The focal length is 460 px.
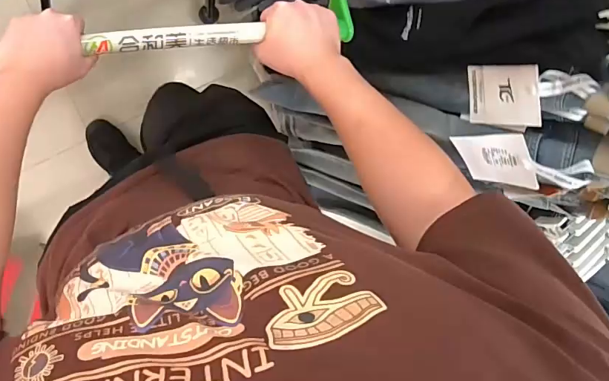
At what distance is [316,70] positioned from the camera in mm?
527

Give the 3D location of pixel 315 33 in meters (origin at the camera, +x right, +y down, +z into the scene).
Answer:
(0.019, -0.188, 0.533)

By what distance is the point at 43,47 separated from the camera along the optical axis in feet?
1.319

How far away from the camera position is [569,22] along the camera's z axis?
1.385 ft

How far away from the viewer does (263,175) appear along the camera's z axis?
59.9 centimetres

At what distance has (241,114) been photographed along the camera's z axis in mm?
678

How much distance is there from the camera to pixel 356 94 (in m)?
0.507

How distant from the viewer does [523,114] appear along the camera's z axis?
1.720 feet

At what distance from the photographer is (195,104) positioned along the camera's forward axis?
69.1cm

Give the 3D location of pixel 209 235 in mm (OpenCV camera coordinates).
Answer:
(-78, 38, 372)

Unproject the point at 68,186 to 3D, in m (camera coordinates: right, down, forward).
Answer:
(-0.702, -0.002, 1.236)

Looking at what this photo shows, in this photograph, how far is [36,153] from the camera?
1188 millimetres
